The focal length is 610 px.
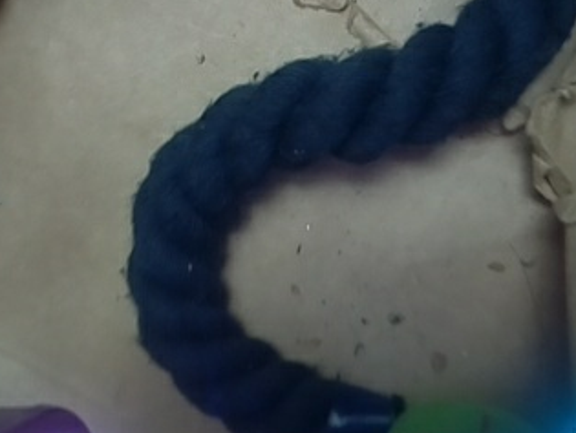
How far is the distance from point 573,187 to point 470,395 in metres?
0.045

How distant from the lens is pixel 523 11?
0.097m

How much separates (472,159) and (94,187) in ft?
0.244

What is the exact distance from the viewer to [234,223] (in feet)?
0.393

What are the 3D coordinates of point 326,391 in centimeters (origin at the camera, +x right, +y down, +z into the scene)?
(0.7, 3.3, 11.4)

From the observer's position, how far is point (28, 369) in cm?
12.3

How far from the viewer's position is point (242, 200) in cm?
12.0

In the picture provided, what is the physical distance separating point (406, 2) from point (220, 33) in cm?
3.6

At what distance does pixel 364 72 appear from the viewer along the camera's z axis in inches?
3.77

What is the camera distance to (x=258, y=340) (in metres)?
0.118

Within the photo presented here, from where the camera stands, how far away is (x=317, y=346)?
12.0 centimetres

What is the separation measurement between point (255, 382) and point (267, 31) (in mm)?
67

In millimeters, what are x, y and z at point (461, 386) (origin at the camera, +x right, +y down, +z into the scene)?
(34, 34, 117)

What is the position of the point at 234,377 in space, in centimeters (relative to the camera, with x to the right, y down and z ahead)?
(-1.0, 3.0, 11.2)

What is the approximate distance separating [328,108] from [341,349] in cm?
4.9

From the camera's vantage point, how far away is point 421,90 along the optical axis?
0.095m

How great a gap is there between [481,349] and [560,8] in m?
0.064

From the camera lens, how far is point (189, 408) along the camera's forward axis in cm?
12.1
